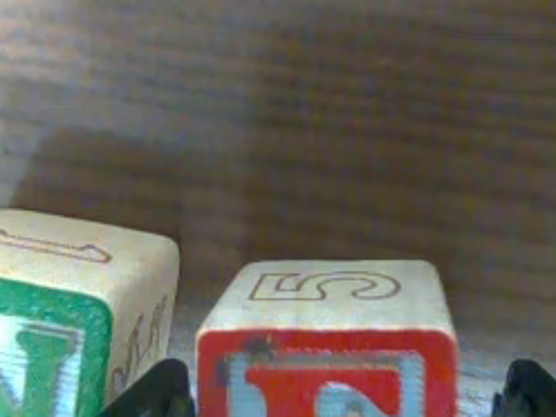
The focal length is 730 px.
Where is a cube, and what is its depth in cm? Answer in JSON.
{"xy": [323, 337], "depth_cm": 8.1}
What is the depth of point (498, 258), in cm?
11.0
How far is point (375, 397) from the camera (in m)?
0.08
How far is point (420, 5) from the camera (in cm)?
10.7
